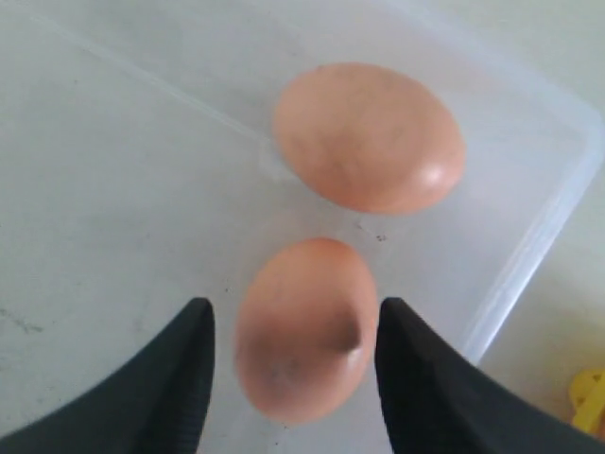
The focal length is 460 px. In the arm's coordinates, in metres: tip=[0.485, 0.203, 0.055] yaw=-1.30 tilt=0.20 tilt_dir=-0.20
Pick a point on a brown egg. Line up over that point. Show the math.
Brown egg: at (364, 134)
Spot straight below the gripper: (297, 326)
Gap right in the picture: about 0.015 m
Gap up in the picture: about 0.051 m
Picture right, in the arm's axes = (cos(yaw), sin(yaw)) = (cos(-1.30), sin(-1.30)) = (0.267, -0.964)
Picture up, in the arm's axes = (-sin(yaw), cos(yaw)) = (0.964, 0.267)
Move = gap right * picture right + gap up * picture up = 0.015 * (0.267, -0.964) + 0.051 * (0.964, 0.267) = (0.053, -0.001) m
Goal = tip + move = (0.485, 0.203) + (0.053, -0.001) = (0.538, 0.202) m
Length of the move = sqrt(0.053^2 + (-0.001)^2) = 0.053 m
Lined up to begin with (within 0.02 m)? 0.053 >= 0.02, so no
